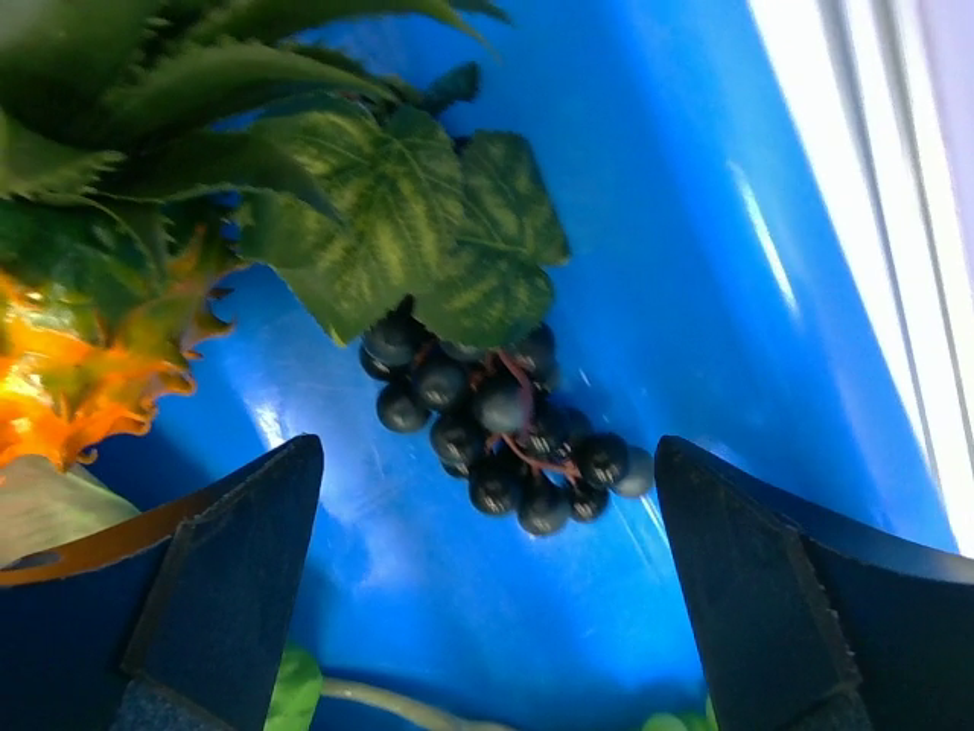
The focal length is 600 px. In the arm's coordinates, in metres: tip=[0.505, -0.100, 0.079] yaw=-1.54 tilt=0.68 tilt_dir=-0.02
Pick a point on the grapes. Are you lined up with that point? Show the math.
Grapes: pixel (487, 411)
Going straight down, the gripper lands at: (482, 415)
Offset right in the image: about 0.001 m
Offset up in the image: about 0.002 m
Image right, in the arm's axes = (cos(yaw), sin(yaw)) = (cos(-1.54), sin(-1.54)) = (0.031, -1.000)
Image up, in the arm's axes = (-sin(yaw), cos(yaw)) = (1.000, 0.031)
Move = offset right * image right + offset up * image up = 0.001 * (0.031, -1.000) + 0.002 * (1.000, 0.031) = (0.002, -0.001) m
Goal = tip + move = (0.505, -0.100) + (0.002, -0.001) = (0.507, -0.101) m
Distance to move = sqrt(0.002^2 + (-0.001)^2) = 0.002 m
Lined up (within 0.02 m)? 0.002 < 0.02, so yes
